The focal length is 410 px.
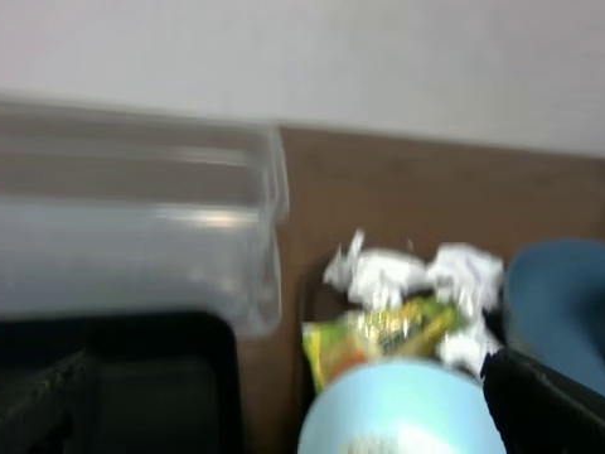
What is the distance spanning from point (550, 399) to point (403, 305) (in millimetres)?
232

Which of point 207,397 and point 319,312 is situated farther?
point 319,312

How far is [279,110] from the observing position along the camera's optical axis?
0.590 metres

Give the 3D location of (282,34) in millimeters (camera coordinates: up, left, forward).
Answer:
(250, 26, 532)

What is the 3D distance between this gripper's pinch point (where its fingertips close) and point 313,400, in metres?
0.168

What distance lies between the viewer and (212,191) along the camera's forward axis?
0.427 metres

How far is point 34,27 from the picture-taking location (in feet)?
1.698

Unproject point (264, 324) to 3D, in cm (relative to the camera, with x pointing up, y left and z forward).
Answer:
(-6.9, 2.7, 29.0)

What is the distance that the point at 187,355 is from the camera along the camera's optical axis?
0.256m

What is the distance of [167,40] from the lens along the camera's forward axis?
1.745 feet

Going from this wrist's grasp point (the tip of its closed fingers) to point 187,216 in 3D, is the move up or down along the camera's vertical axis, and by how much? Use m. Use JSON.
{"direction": "up", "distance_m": 0.044}

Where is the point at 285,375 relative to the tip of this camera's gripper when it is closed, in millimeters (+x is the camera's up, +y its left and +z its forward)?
(-61, 7, 167)

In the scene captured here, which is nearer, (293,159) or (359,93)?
(293,159)

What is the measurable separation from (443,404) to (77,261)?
0.279m

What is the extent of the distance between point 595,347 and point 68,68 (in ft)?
2.185

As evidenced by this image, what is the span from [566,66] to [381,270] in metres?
0.467

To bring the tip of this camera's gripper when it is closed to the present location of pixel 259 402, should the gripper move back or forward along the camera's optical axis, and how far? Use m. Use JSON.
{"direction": "forward", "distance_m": 0.149}

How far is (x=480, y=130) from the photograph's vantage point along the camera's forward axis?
61.6cm

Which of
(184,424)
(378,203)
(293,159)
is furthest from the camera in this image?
(293,159)

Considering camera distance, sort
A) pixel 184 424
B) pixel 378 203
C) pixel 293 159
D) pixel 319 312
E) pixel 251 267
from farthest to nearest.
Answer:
pixel 293 159 → pixel 378 203 → pixel 251 267 → pixel 319 312 → pixel 184 424

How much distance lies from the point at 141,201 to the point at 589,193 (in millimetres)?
547

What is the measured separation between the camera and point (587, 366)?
0.294 meters

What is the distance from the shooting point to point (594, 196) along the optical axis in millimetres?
531

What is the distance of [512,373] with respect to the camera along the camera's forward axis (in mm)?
87

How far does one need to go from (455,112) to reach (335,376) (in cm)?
48.0

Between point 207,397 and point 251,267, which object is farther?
point 251,267

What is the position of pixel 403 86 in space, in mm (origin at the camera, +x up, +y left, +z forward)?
(196, -141, 574)
